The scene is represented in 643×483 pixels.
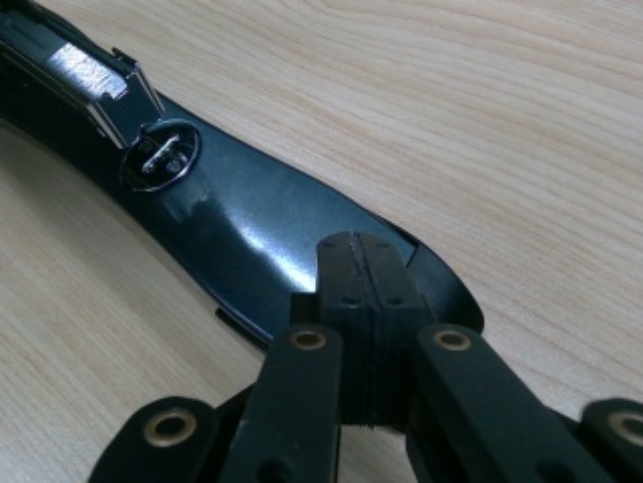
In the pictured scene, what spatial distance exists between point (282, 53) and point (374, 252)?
0.396 feet

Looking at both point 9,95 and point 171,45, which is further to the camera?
point 171,45

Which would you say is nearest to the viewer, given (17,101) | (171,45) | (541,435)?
(541,435)

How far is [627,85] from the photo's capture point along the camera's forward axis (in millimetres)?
153

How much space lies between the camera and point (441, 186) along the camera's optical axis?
14.3cm

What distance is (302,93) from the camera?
0.17 metres

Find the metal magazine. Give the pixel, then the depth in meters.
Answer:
(71, 65), 0.119 meters

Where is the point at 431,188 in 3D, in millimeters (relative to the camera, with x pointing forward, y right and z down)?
(143, 36, -17)

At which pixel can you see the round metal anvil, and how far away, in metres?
(159,157), 0.135 metres

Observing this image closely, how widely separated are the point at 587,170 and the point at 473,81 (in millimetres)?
51

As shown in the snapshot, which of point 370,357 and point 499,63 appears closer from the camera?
point 370,357

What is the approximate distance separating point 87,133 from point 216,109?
0.156 ft

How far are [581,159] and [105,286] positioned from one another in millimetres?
159

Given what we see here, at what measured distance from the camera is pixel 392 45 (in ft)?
0.57

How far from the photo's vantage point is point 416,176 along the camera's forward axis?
145 mm

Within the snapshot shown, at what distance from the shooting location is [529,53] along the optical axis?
164 millimetres

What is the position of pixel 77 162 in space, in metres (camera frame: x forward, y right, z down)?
(0.140, -0.079, -0.026)

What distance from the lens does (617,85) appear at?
154 mm

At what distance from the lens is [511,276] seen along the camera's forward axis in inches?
5.01
